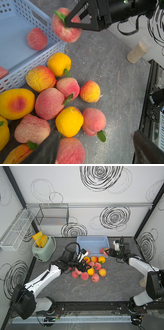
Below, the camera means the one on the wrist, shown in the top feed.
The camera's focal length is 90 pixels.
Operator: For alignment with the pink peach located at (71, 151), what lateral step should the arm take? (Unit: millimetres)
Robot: 51 left
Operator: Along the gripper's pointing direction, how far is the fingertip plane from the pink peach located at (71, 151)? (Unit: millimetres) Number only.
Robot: 48
